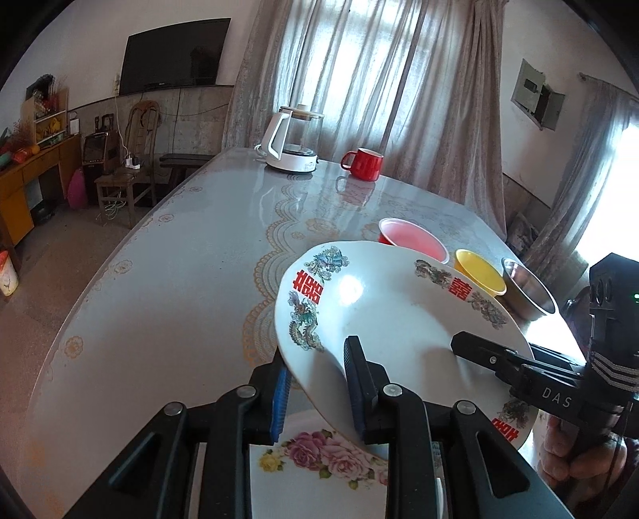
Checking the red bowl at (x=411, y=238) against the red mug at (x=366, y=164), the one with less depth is the red bowl.
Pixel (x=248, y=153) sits 65.5 centimetres from the camera.
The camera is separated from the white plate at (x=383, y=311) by 17.6 centimetres.
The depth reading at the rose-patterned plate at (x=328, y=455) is 14.5 centimetres.
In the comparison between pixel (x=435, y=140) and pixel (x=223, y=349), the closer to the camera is pixel (x=223, y=349).
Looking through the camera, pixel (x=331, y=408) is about 8.9 centimetres away.
